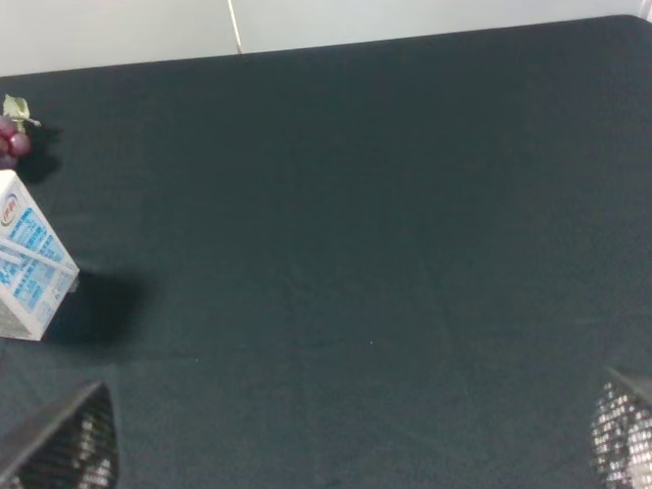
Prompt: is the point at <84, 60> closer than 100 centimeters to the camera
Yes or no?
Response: yes

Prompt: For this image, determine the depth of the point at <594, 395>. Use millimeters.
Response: approx. 366 millimeters

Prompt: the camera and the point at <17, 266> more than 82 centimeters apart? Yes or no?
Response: no

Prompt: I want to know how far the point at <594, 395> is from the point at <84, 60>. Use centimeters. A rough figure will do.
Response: approx. 55 centimeters

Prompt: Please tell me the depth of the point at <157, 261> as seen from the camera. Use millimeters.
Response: approx. 464 millimeters

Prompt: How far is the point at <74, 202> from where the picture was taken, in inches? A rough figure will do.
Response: approx. 20 inches

